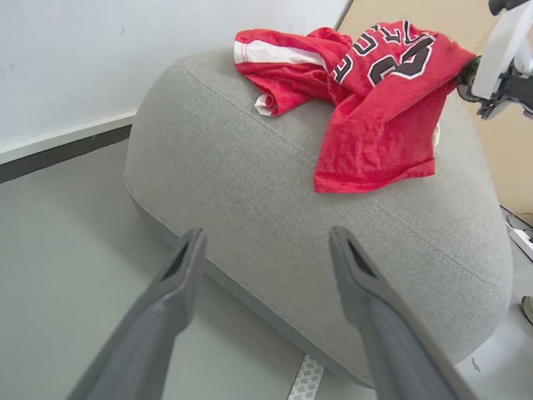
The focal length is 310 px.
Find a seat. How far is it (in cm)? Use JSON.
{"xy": [248, 180], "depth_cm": 37.9}
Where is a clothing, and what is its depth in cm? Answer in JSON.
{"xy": [379, 118], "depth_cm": 30.8}
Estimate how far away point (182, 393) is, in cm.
43.0
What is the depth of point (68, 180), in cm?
60.4
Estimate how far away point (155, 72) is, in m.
0.699
